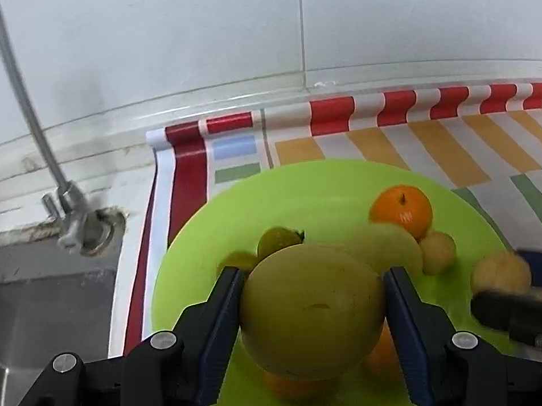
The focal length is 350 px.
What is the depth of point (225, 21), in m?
0.277
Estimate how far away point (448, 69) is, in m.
0.359
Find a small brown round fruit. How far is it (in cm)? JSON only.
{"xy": [501, 275], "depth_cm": 13.2}
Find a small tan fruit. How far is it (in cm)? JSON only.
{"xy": [438, 252], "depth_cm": 20.1}
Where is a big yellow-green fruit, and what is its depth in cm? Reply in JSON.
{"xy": [312, 311], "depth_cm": 9.7}
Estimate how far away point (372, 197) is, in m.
0.260
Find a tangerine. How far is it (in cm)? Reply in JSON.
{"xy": [400, 212], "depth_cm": 21.3}
